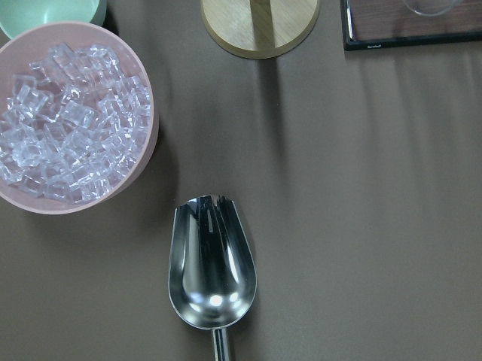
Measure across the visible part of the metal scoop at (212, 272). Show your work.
Real size ≈ 15.8 cm
Endpoints: (212, 195), (212, 338)
Apparent size = 338 − 195 = 143 px
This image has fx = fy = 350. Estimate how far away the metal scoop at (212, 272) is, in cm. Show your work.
Distance from the camera = focal length × real size / apparent size = 350 × 15.8 / 143 = 38.7 cm
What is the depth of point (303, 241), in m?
0.410
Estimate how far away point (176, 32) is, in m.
0.448
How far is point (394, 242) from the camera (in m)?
0.401
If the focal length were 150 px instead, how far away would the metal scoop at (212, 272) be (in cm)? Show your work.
Distance from the camera = focal length × real size / apparent size = 150 × 15.8 / 143 = 16.6 cm
